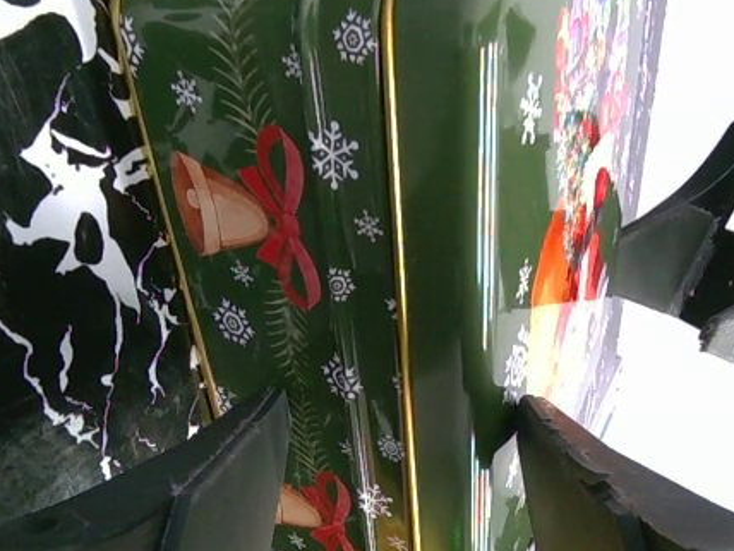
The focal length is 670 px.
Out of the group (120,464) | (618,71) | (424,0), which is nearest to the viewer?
(424,0)

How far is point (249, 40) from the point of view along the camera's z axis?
4.35 inches

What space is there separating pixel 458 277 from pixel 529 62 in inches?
1.46

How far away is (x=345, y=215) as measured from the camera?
117 millimetres

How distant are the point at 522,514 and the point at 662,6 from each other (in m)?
0.553

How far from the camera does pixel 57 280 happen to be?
12.5 centimetres

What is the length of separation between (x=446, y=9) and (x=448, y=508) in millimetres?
95

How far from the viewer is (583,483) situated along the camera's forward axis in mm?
91

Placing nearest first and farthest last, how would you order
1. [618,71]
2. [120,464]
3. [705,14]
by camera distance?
[120,464]
[618,71]
[705,14]

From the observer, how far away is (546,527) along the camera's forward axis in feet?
0.376

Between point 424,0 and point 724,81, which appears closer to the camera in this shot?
point 424,0

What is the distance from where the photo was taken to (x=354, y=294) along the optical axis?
0.406ft

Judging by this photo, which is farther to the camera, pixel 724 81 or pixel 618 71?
pixel 724 81

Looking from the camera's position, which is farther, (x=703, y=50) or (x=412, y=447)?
(x=703, y=50)

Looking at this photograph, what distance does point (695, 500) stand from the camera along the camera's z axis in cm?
8.4

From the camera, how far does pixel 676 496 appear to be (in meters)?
0.085

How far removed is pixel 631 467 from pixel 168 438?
0.105 meters

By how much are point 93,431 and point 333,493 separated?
5.5 cm

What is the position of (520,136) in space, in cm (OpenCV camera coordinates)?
(2.6, -2.4, 11.4)

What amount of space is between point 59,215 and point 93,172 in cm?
1.0

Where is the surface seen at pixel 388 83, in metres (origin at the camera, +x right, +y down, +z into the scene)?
(0.003, -0.028, 0.102)

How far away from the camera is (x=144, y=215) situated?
13.9 cm

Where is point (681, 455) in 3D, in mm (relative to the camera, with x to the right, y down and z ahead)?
(407, 232, 823)
